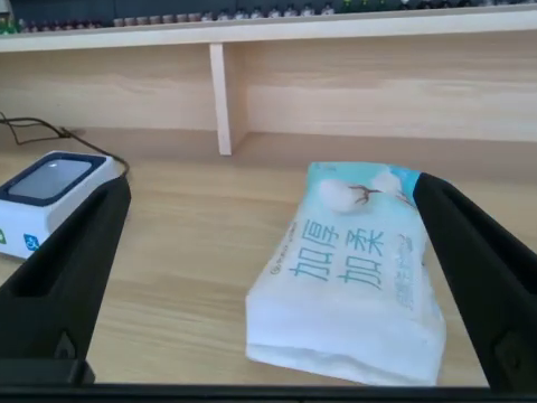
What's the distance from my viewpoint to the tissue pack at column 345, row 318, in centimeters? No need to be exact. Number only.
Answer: 20
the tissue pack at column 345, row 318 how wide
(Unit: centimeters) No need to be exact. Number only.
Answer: 10
